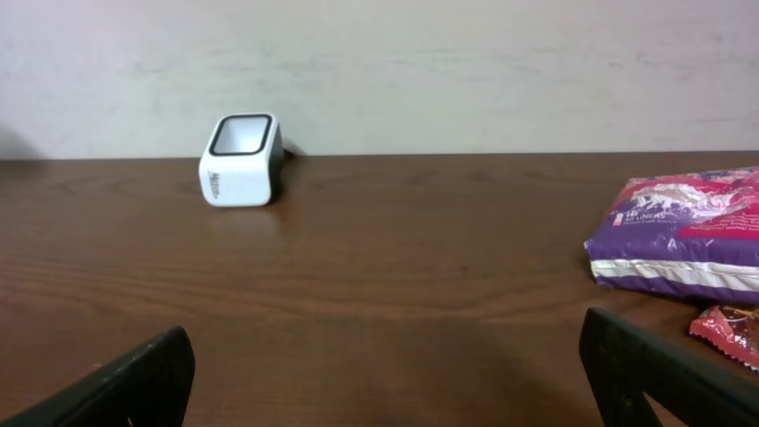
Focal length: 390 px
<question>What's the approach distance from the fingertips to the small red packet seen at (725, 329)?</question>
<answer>0.146 m</answer>
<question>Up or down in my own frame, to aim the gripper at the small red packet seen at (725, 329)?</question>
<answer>down</answer>
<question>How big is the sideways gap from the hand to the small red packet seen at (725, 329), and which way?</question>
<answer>0.251 m to the right</answer>
